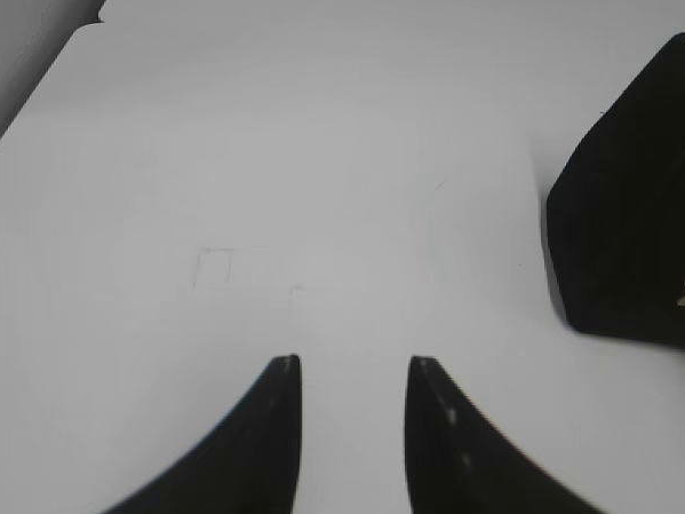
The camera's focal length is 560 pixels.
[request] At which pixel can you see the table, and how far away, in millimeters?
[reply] column 319, row 160, 442 mm
